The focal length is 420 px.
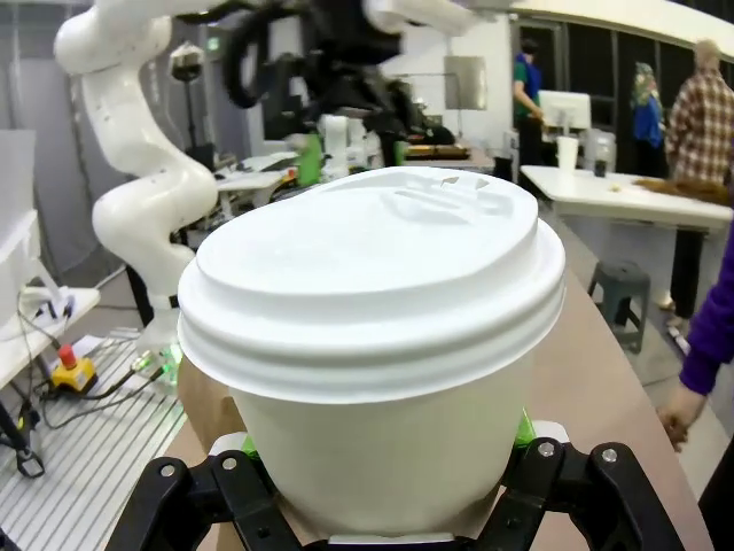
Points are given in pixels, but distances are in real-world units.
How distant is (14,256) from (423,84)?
600.0 centimetres

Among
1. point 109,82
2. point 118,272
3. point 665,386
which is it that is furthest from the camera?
point 118,272

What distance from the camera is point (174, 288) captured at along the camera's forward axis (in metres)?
0.706

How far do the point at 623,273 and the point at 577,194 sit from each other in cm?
77.5

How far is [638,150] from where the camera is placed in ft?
11.459

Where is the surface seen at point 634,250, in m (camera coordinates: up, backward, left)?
(0.294, -3.150, -2.354)

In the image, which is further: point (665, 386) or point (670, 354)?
point (670, 354)

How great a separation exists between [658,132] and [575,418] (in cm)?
416.9

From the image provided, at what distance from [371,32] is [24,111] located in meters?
3.474

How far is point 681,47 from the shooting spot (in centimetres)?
424.8

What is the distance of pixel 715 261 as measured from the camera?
78.15 inches

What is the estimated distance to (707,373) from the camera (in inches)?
18.11

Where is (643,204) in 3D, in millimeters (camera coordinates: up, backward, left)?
(295, -1302, -1033)

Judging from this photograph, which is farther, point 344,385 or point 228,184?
point 228,184

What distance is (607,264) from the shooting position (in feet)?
6.572

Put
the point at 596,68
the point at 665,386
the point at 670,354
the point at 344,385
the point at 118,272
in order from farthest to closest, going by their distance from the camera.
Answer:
the point at 596,68 > the point at 118,272 > the point at 670,354 > the point at 665,386 > the point at 344,385

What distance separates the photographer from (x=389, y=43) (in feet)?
0.984

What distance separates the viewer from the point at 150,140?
61.4 centimetres

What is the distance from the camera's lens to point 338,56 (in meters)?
0.308

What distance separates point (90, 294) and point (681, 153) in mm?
2763

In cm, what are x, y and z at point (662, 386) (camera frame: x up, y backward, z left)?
(-51.2, -169.2, -148.7)

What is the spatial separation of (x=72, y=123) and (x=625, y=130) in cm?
679.1

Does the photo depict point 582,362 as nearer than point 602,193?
Yes
